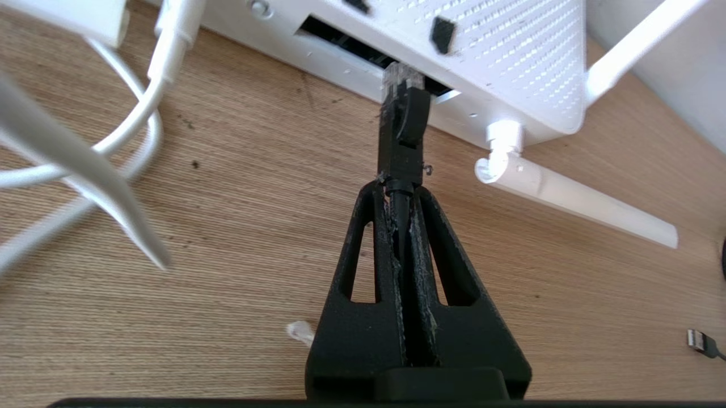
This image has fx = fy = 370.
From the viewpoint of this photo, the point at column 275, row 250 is 11.6 cm away.
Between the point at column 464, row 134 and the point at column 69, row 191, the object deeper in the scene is the point at column 464, row 134.
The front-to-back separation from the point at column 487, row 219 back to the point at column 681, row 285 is 11.5 cm.
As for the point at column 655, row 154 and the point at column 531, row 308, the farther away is the point at column 655, row 154.
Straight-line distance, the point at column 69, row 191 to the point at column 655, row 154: 38.1 cm.
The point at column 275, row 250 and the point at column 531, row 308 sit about 13.5 cm from each other.
